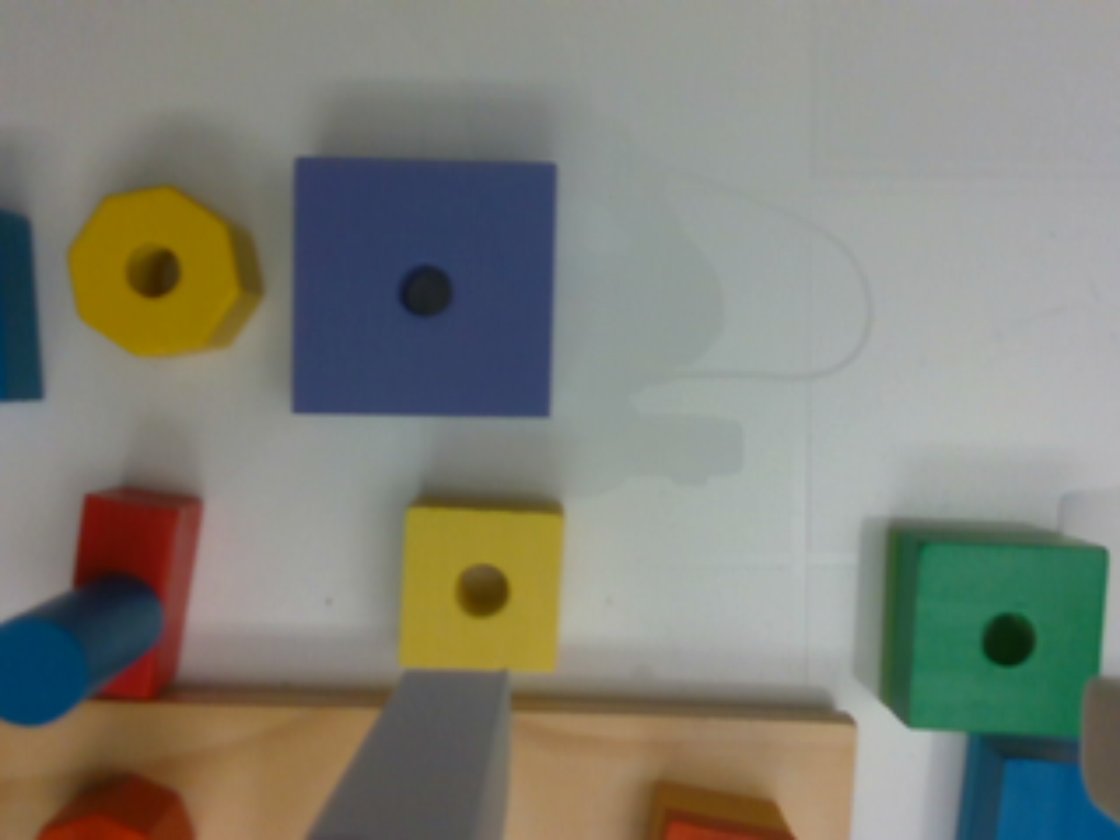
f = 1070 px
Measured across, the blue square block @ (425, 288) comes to 8 cm.
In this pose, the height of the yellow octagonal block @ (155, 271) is 3 cm.
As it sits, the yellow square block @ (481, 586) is 3 cm tall.
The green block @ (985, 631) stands 3 cm high.
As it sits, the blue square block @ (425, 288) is 3 cm tall.
